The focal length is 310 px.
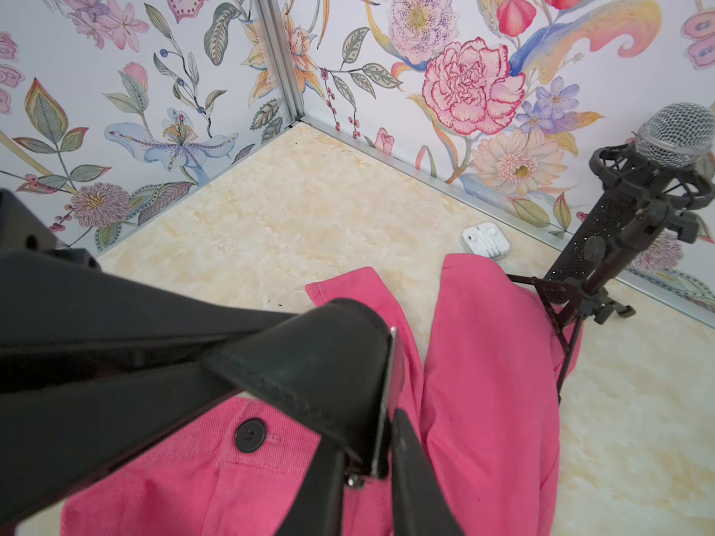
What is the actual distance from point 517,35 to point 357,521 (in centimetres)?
51.8

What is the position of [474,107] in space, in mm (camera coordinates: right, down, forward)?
(174, -224, 441)

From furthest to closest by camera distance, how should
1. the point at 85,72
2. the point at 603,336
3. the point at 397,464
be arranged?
the point at 85,72 > the point at 603,336 > the point at 397,464

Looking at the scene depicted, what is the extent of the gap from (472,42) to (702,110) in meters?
0.26

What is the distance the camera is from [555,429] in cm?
29.2

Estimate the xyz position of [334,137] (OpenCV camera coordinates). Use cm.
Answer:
(-5.2, -27.6, 68.3)

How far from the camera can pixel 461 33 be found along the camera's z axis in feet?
1.28

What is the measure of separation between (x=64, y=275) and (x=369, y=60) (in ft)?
1.89

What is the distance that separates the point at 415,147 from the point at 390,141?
6.1 centimetres

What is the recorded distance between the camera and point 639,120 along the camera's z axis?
1.051 ft

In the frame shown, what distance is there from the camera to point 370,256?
1.564 ft

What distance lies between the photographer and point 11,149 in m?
0.46

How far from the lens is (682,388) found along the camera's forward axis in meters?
0.33

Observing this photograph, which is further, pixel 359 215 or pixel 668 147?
pixel 359 215

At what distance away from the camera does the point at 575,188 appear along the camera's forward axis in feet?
1.34

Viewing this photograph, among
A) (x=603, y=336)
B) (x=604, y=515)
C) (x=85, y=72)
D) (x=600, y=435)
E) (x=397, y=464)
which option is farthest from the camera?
(x=85, y=72)

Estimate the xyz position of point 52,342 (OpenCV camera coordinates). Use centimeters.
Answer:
(-6.0, 1.4, 6.3)

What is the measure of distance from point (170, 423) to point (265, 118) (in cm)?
78.6

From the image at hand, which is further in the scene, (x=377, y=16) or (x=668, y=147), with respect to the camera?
(x=377, y=16)

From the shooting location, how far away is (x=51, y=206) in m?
0.53

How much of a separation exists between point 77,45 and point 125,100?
0.280 feet

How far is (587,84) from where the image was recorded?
33.2 centimetres

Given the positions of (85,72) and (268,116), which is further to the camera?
(268,116)
